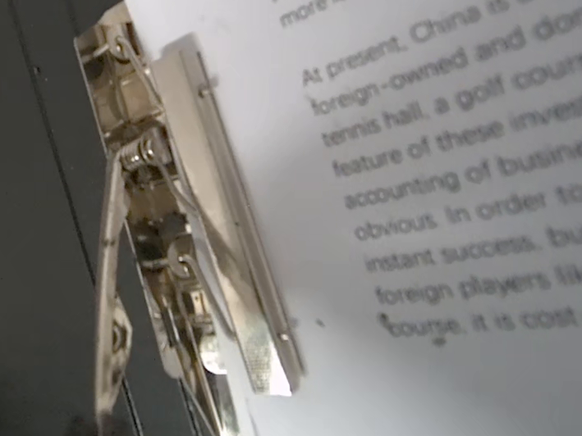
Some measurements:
How far does pixel (551, 319) lie from the point of view of this shot? (in millimeters)
Answer:
106 mm
From the camera, how far is pixel (88, 190)? (in millimeters)
Answer:
135 mm
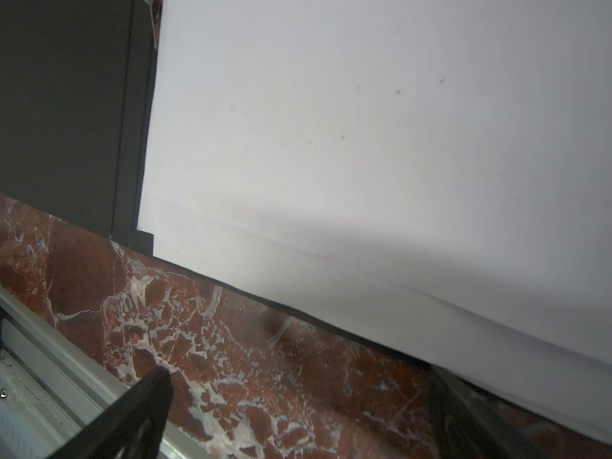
How far does pixel (198, 82) lie from the point of view of this shot? (in millimeters)
Answer:
125 mm
From the camera, how far is pixel (443, 248)? (in millimeters)
Answer:
91 mm
